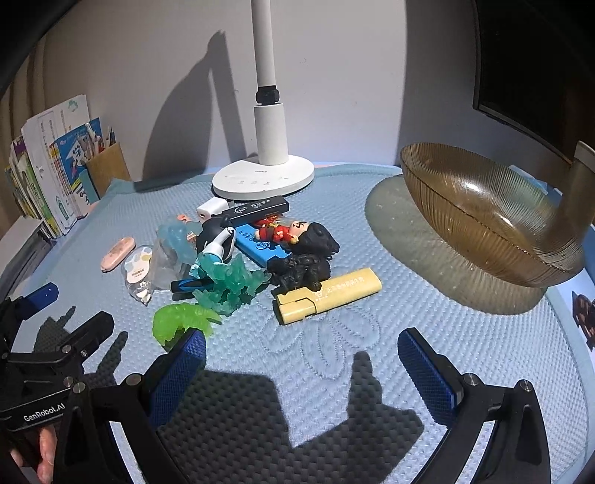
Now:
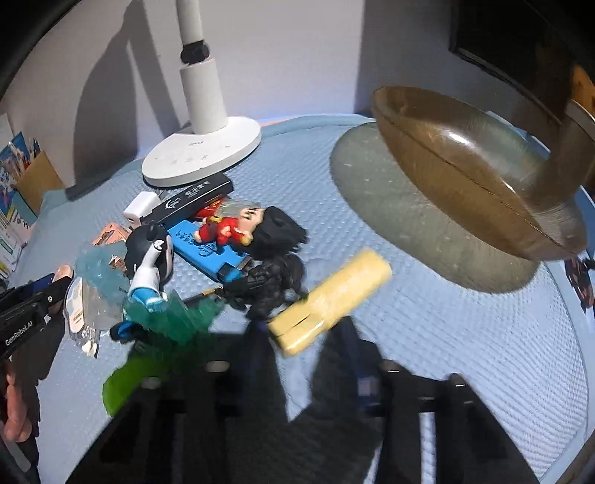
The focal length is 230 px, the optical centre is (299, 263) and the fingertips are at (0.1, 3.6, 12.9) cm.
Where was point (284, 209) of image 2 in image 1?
[325, 226]
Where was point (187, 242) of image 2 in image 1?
[247, 239]
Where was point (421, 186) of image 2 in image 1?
[434, 225]
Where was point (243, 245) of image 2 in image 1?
[290, 244]
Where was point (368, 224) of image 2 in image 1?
[386, 249]
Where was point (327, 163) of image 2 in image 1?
[363, 202]
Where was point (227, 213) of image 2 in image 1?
[281, 225]
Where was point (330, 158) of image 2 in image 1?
[366, 199]
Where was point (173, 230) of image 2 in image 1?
[237, 229]
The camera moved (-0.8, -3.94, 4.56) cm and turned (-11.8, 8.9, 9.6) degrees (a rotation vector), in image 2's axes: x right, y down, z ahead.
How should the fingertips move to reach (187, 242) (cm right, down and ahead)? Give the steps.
Same point in image 1: (247, 239)
Lens distortion: small
With the camera's turn undone = (247, 239) rotated by (11.8, -8.9, -9.6) degrees = (197, 200)
Disparity in y = 200 - 242 = -42 px
Pixels from centre = 200 - 263 = -63 px
Depth = (focal length × move down - pixels from centre × move ahead) / disparity = (230 × (-3.94) - (-63) × 4.56) / (-42) = (-906.2 - (-287.28)) / (-42) = -618.92 / (-42) = 14.7 cm
Right of the camera ≈ -7.9 cm
Down from the camera ≈ -1.5 cm
From the fingertips = (right, down, depth) - fingertips = (-7.9, -1.5, 14.7) - (0.1, 3.6, 12.9) = (-8.0, -5.1, 1.8) cm
Between the fingers? no
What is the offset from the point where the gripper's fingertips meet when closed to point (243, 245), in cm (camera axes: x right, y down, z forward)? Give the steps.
Same point in image 1: (290, 244)
Lens distortion: small
With the camera's turn undone = (290, 244) rotated by (11.8, -8.9, -9.6) degrees = (245, 199)
Disparity in y = 199 - 245 = -46 px
Pixels from centre = 199 - 263 = -64 px
Depth = (focal length × move down - pixels from centre × move ahead) / disparity = (230 × (-3.94) - (-64) × 4.56) / (-46) = (-906.2 - (-291.84)) / (-46) = -614.36 / (-46) = 13.4 cm
Right of the camera ≈ -3.4 cm
Down from the camera ≈ -1.1 cm
From the fingertips = (right, down, depth) - fingertips = (-3.4, -1.1, 13.4) - (0.1, 3.6, 12.9) = (-3.5, -4.7, 0.5) cm
Between the fingers? no
